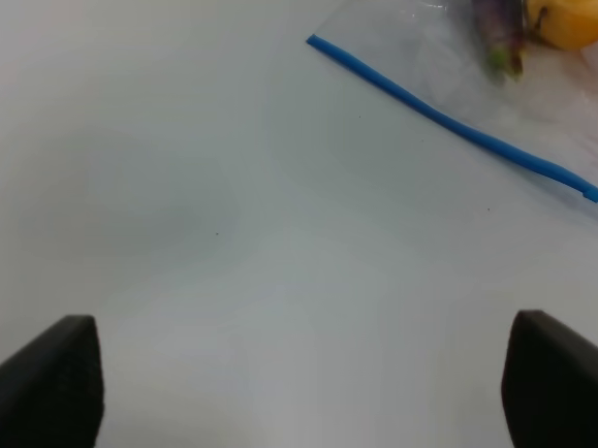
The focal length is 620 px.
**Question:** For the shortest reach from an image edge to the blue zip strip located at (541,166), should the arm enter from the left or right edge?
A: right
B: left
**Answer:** A

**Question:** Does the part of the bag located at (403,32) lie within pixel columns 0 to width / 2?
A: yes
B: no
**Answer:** B

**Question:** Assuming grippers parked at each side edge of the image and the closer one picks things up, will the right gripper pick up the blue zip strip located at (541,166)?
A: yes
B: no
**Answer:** A

